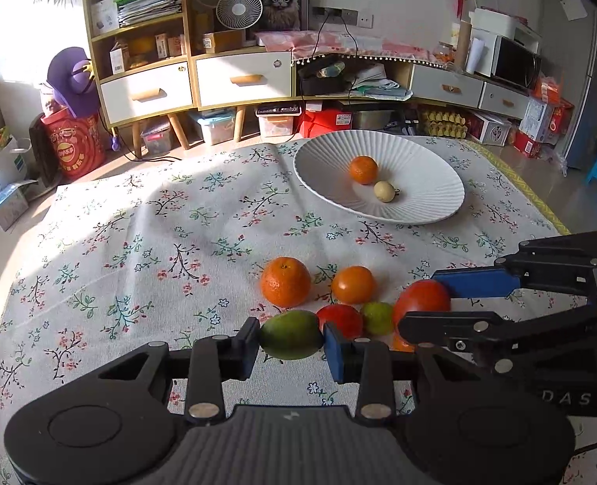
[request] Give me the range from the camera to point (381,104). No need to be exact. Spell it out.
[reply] One hundred twenty centimetres.
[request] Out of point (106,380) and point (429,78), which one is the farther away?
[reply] Point (429,78).
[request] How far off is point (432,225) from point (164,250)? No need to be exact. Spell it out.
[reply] Thirty centimetres.
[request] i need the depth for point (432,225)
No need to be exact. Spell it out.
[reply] Thirty-two centimetres.
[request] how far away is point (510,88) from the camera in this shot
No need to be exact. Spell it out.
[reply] One hundred sixteen centimetres.
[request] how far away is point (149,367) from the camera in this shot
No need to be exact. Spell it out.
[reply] Eight centimetres.
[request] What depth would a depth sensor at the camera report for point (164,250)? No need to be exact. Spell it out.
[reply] Twenty-eight centimetres.
